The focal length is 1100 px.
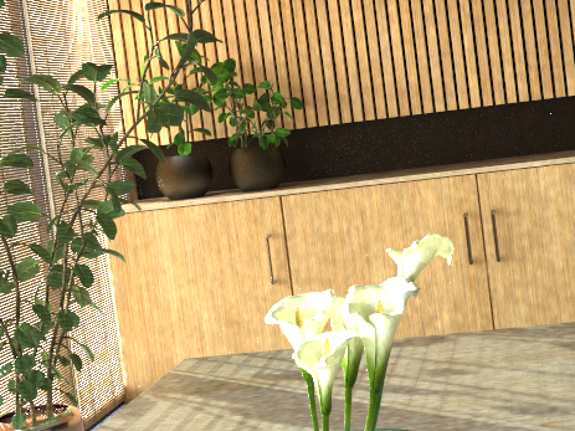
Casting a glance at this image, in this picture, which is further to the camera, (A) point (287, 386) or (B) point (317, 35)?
(B) point (317, 35)

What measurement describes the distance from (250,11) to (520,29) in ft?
6.05

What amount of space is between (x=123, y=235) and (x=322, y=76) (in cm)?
169

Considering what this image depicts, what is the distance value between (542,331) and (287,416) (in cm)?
100

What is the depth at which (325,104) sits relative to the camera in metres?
7.47

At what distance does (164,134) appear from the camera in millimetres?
7703

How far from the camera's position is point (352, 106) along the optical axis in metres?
7.62

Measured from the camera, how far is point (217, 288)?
280 inches

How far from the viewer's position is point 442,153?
7529 millimetres

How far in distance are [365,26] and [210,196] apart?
1608 mm

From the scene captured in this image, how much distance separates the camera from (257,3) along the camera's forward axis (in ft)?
24.5

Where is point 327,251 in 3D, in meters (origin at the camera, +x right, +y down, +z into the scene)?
(0.25, 0.23, 6.94)

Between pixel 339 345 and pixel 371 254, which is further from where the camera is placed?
pixel 371 254

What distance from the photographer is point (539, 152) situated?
7396mm

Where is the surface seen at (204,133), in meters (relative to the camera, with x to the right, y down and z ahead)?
(-0.56, -0.56, 7.54)

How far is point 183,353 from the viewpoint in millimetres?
7197

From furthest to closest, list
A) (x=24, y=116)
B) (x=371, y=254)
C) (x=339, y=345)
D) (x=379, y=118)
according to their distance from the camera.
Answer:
(x=379, y=118) → (x=371, y=254) → (x=24, y=116) → (x=339, y=345)

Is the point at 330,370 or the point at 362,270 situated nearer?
the point at 330,370

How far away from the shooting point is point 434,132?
7524mm

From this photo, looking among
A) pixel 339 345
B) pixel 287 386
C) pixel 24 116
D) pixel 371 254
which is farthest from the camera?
pixel 371 254

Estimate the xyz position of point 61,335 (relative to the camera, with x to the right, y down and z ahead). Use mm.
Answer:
(-1096, 584, 5510)

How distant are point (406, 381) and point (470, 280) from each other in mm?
3837

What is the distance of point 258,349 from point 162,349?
2.09 feet
